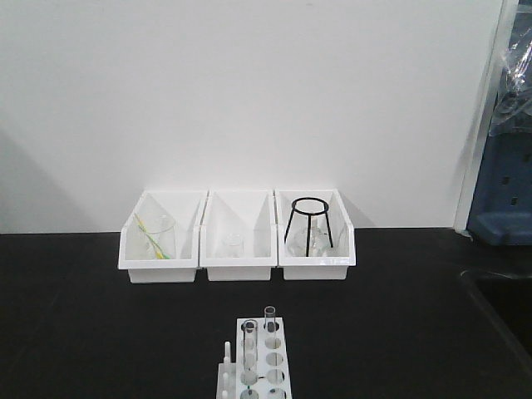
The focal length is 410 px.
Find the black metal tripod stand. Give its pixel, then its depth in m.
(324, 211), 0.996 m
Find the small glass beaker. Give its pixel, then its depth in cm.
(232, 243), 96.6 cm
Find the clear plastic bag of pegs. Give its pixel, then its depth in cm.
(512, 114), 84.0 cm
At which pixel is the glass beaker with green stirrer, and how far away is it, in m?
(160, 233), 1.003 m
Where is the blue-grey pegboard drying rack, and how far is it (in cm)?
(500, 212), 100.8 cm
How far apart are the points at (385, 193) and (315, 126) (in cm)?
24.7
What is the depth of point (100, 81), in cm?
89.4
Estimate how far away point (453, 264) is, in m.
0.914
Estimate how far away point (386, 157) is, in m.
0.971
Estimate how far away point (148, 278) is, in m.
0.842
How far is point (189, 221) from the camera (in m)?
1.013
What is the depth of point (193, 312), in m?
0.767
